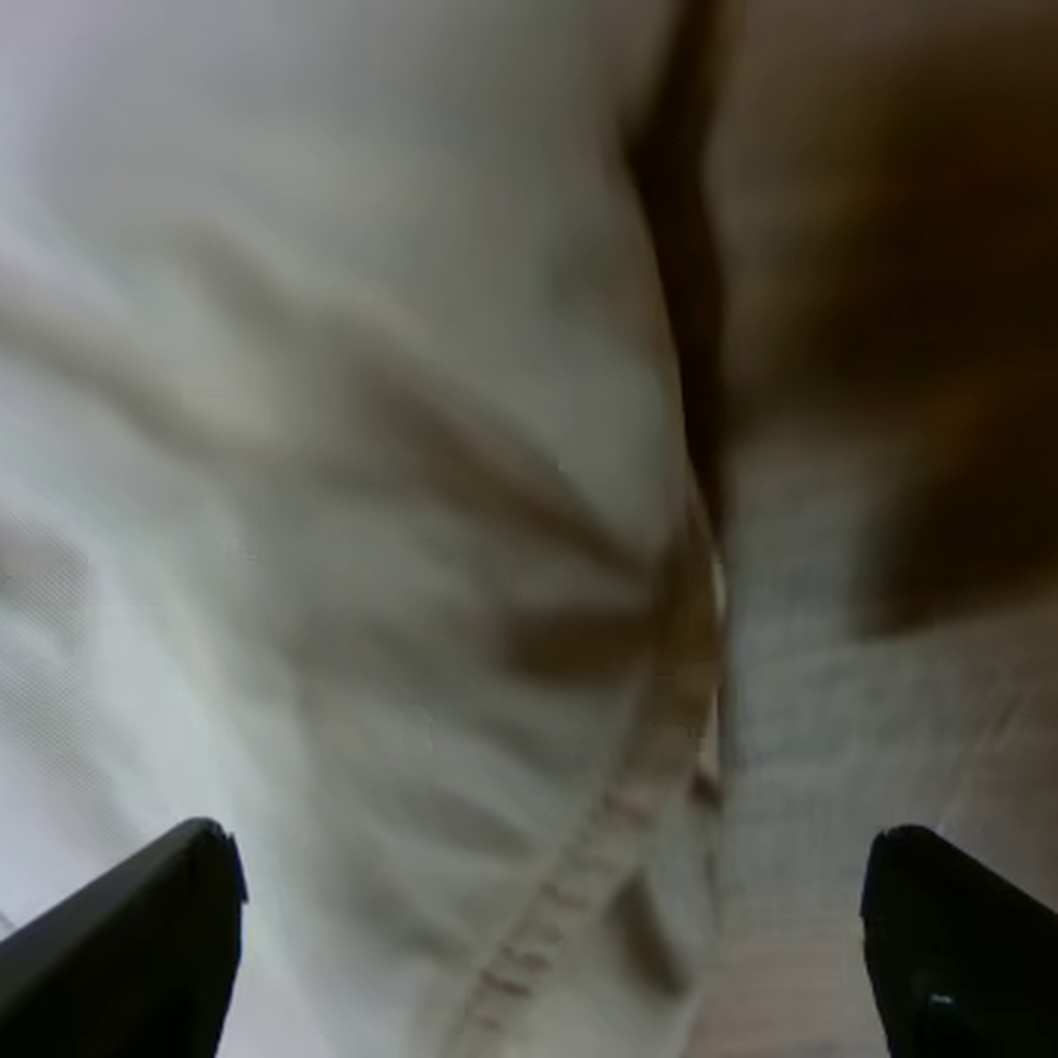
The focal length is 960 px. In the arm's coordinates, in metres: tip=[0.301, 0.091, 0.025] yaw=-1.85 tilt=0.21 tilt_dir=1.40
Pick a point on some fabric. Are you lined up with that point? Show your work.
Fabric: at (157, 495)
Going straight down, the gripper lands at: (601, 689)
Gap right in the image ≈ -0.061 m
Gap up in the image ≈ 0.021 m
Image right, in the arm's axes = (cos(yaw), sin(yaw)) = (cos(-1.85), sin(-1.85)) = (-0.276, -0.961)
Image up, in the arm's axes = (-sin(yaw), cos(yaw)) = (0.961, -0.276)
Move = gap right × image right + gap up × image up = -0.061 × (-0.276, -0.961) + 0.021 × (0.961, -0.276) = (0.037, 0.053) m
New position = tip + move = (0.301, 0.091) + (0.037, 0.053) = (0.338, 0.144) m
Length of the move = √(0.037² + 0.053²) = 0.065 m
Lined up (within 0.02 m)? 0.065 ≥ 0.02, so no
